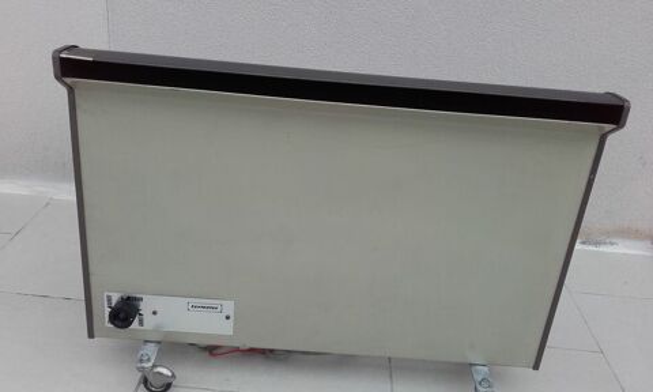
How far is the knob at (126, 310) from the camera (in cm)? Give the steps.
Endpoints: (124, 295), (124, 329)
Real size ≈ 5.4 cm
Size in the image = 329 − 295 = 34 px
Focal length ≈ 550 px
Depth = focal length × real size / size in the image = 550 × 5.4 / 34 = 87.4 cm
